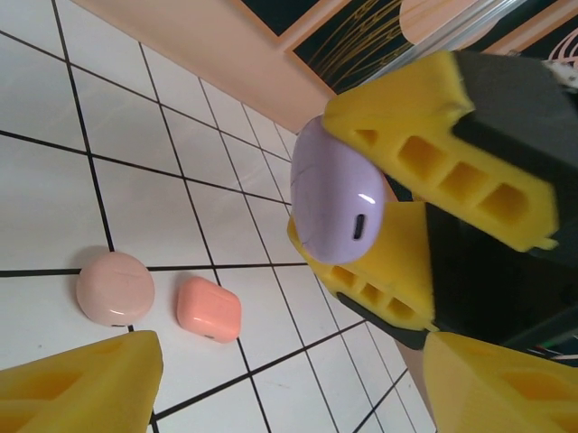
Which of these is closer to the viewer: the surface at <136, 401> or the surface at <162, 59>? Reply in plain English.
Answer:
That's the surface at <136, 401>.
Which of these is closer to the viewer: the surface at <368, 100> or the surface at <154, 296>? Reply in plain English.
Answer:
That's the surface at <368, 100>.
Which of these is closer to the viewer: the surface at <362, 42> or the surface at <531, 75>? Reply in plain English.
Answer:
That's the surface at <531, 75>.
Taking depth into account, what's the distance between the surface at <136, 401> and the surface at <368, 100>? Reply in plain English.
Answer:
I get 96 mm.
Depth estimate for the surface at <499, 37>, please. Reply in plain English.
Answer:
That's 653 mm.
